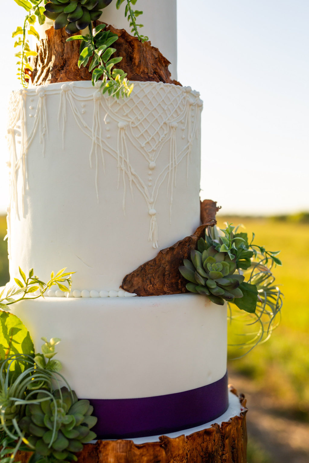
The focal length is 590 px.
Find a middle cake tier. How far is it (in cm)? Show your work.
Position in the image: (139, 358)
Edges: (13, 310), (226, 386)
Size in pixels = sqrt((226 - 13)**2 + (386 - 310)**2) = 226 px
Physical size ~ 25.4 cm
Distance from the camera = focal length * physical size / size in pixels = 590 * 25.4 / 226 = 66.3 cm
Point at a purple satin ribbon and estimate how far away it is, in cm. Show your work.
Position in the image: (160, 411)
Edges: (92, 428), (227, 399)
Size in pixels = sqrt((227 - 92)**2 + (428 - 399)**2) = 138 px
Physical size ~ 15.5 cm
Distance from the camera = focal length * physical size / size in pixels = 590 * 15.5 / 138 = 66.3 cm
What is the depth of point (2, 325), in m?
0.662
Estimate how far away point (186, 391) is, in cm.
67.6
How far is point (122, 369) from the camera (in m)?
0.650
